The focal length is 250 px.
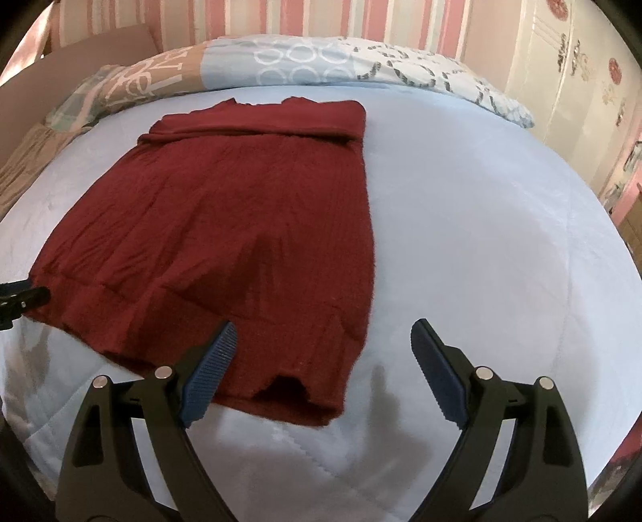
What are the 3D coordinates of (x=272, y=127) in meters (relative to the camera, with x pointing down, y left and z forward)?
(-0.192, 0.073, 0.329)

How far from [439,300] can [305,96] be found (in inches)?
22.33

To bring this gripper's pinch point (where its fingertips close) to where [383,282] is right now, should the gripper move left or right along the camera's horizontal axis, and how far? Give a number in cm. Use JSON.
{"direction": "right", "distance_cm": 4.8}

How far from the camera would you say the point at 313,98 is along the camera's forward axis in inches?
20.27

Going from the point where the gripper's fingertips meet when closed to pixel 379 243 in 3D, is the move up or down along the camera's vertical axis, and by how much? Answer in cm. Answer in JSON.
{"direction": "up", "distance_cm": 4.9}

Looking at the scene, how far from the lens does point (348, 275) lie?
0.170m

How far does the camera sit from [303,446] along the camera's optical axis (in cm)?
11.1

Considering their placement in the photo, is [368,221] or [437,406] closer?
[437,406]

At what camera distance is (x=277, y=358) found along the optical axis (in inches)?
5.15

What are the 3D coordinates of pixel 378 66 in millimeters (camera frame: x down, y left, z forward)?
(-584, -177, 581)

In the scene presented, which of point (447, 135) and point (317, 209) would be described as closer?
point (317, 209)

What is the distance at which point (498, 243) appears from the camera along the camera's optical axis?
22.8 centimetres

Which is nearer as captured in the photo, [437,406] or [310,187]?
[437,406]

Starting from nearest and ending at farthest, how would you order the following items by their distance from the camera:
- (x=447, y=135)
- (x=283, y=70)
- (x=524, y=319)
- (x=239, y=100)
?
(x=524, y=319) < (x=447, y=135) < (x=239, y=100) < (x=283, y=70)

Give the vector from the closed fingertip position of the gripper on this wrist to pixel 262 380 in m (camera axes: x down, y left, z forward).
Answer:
(0.032, 0.034, -0.005)

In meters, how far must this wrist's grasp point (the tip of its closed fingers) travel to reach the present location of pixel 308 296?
0.033

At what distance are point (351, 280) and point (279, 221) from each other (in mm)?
84

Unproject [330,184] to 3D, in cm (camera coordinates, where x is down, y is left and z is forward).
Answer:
(-7.5, -0.9, 24.9)

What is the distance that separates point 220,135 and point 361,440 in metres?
0.411

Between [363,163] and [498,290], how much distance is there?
213 millimetres

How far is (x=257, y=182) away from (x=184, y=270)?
0.133m

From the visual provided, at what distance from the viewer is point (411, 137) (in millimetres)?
385

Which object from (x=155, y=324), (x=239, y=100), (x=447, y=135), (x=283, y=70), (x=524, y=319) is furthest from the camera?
(x=283, y=70)

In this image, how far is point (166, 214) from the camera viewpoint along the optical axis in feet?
0.694

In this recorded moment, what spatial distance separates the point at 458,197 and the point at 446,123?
33.1 centimetres

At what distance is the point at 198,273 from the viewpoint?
0.151 m

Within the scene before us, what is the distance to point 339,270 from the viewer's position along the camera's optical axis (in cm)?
17.3
